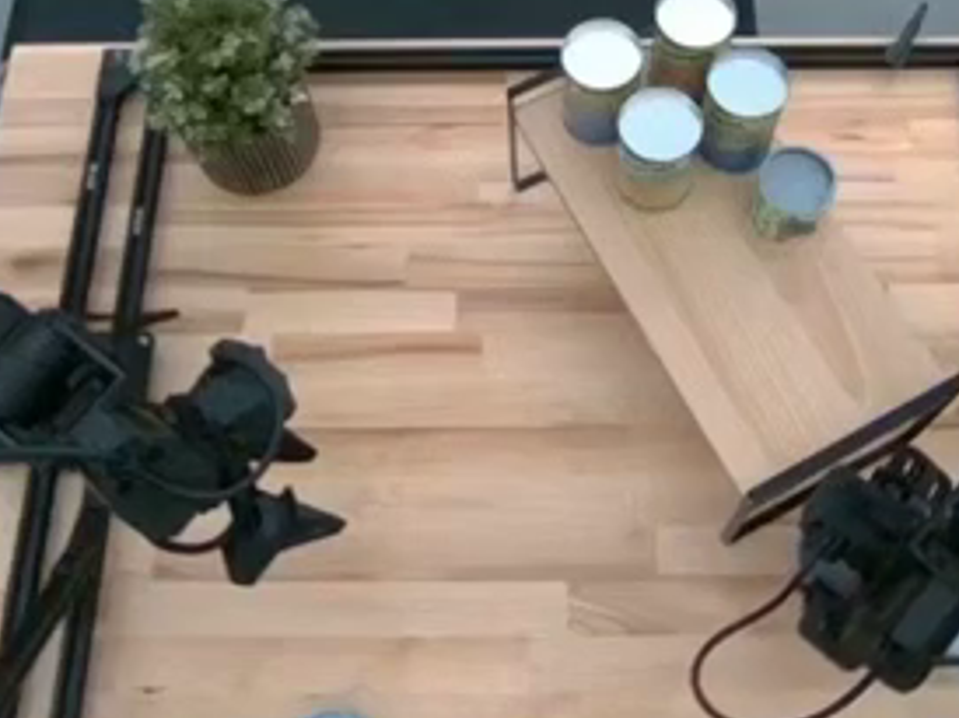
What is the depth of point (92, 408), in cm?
67.8
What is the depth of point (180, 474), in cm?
66.1
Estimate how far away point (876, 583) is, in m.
0.853
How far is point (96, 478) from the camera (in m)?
0.646
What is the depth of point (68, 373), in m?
0.687
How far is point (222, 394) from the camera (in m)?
0.761
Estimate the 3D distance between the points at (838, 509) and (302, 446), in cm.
41.2
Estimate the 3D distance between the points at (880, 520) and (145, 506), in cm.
52.2
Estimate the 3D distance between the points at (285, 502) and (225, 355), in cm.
11.7
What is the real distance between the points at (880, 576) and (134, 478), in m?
0.539
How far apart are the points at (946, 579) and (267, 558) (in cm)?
44.9
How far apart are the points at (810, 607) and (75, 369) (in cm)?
55.1
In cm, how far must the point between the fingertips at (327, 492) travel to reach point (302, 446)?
4.2
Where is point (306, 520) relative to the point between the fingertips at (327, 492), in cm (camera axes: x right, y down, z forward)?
0.1, 0.2, -7.3
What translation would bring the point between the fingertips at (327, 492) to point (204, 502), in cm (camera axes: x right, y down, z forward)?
-6.8, -1.2, -7.9
